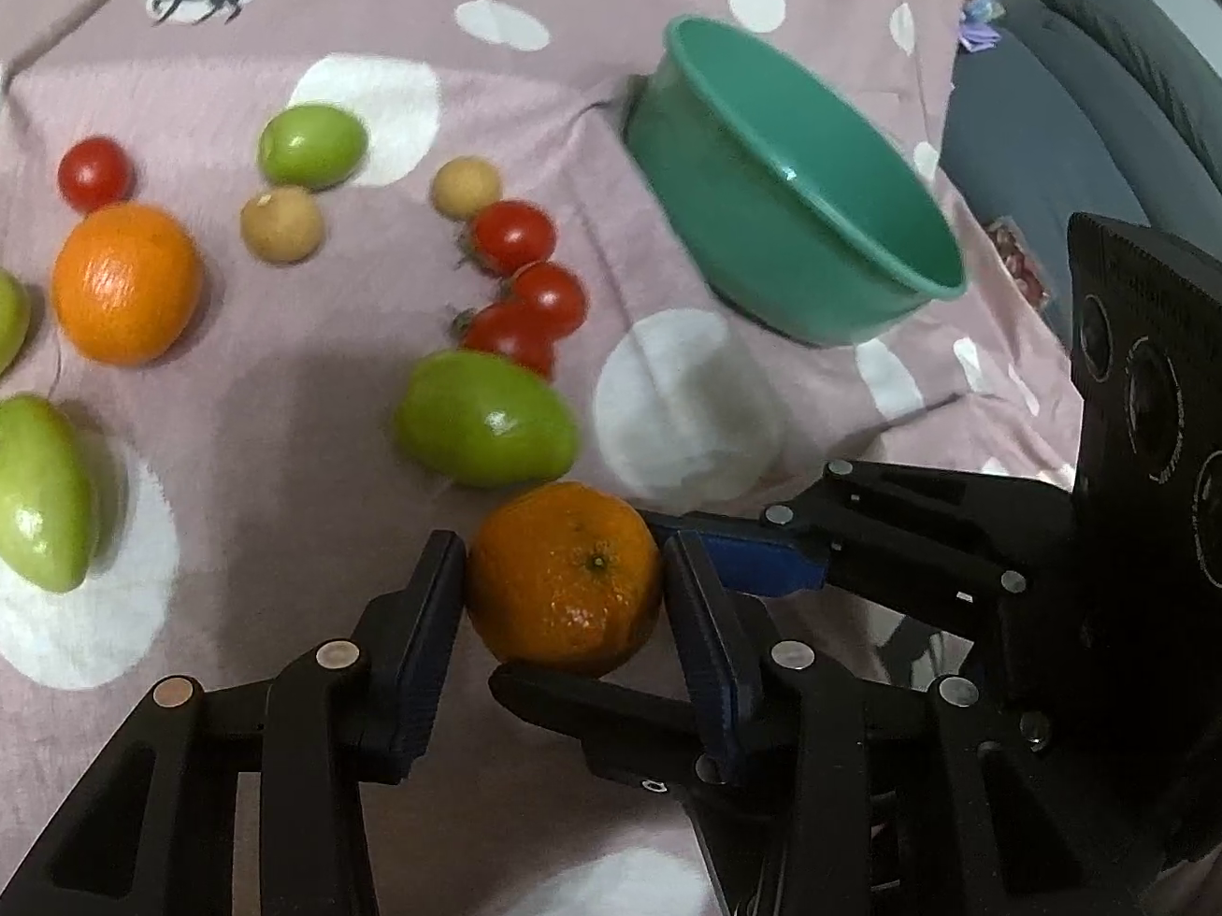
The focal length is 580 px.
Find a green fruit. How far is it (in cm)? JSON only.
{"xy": [476, 418], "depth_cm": 14.4}
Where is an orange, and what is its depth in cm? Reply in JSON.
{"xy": [128, 274], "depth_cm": 11.3}
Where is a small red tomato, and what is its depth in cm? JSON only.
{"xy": [96, 169], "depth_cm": 13.7}
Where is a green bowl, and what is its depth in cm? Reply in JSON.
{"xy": [787, 198], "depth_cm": 19.5}
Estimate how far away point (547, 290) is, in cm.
19.0
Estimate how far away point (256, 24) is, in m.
0.227
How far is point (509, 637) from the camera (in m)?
0.105
